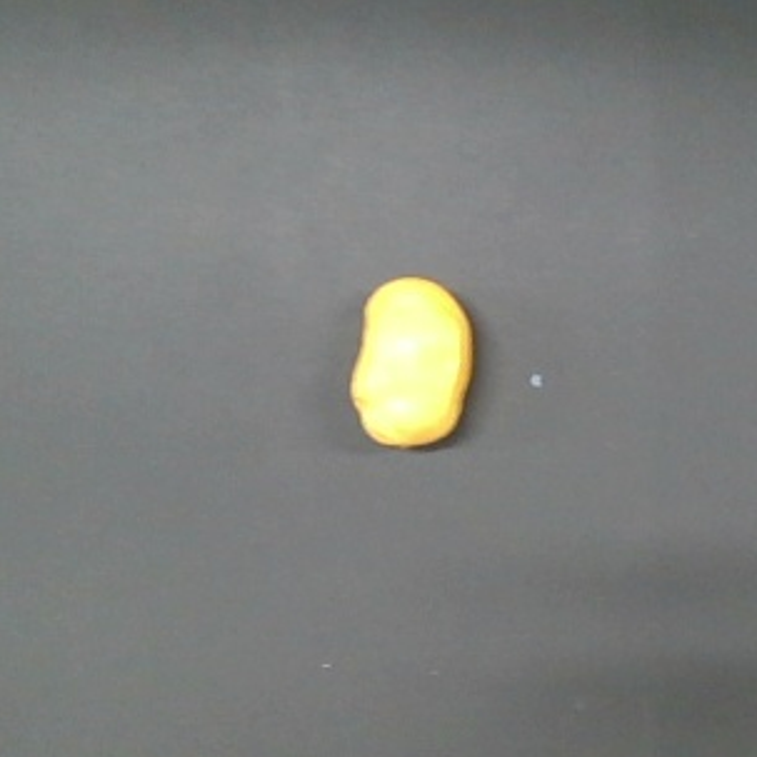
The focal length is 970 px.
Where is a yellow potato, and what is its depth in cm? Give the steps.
Pixel: (413, 363)
Opposite edges: (398, 445), (430, 280)
Span in the image = sqrt((430 - 398)^2 + (445 - 280)^2) = 168 px
Actual span: about 9.3 cm
Depth = focal length * actual span / span in the image = 970 * 9.3 / 168 = 53.7 cm
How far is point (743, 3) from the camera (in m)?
0.542
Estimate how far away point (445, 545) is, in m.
0.594
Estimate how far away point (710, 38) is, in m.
0.545
